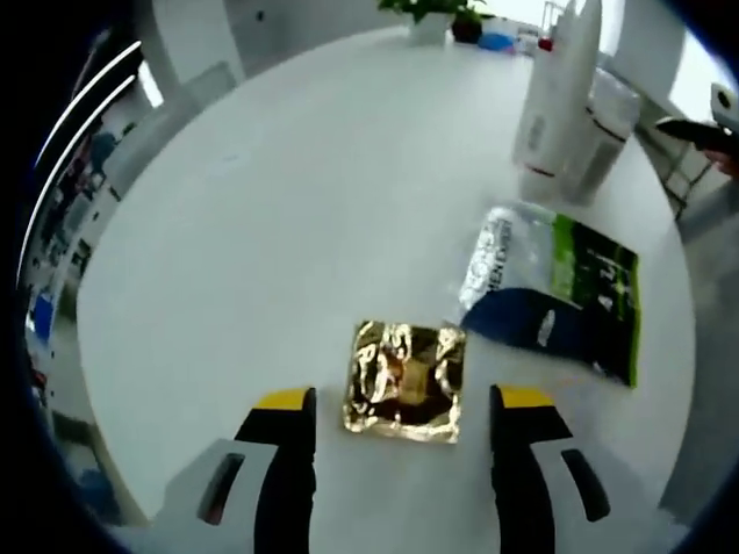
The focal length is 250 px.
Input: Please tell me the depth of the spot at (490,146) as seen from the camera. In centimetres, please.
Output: 19.9 cm
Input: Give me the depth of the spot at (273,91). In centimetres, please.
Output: 41.2 cm
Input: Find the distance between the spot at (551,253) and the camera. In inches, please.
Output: 5.3 in
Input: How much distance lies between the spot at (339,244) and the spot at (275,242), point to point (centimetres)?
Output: 5.4 cm
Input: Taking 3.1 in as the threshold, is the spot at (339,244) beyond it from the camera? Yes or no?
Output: Yes
